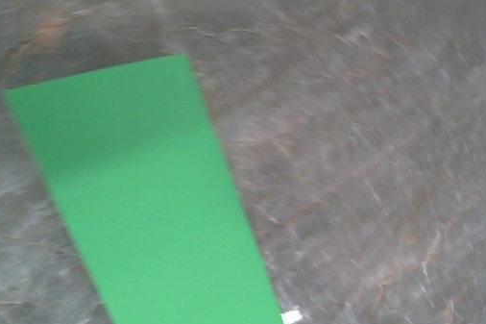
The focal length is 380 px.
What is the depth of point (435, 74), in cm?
31.4
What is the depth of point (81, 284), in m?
0.211
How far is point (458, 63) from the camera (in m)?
0.324
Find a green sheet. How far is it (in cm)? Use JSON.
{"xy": [122, 137], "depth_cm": 19.4}
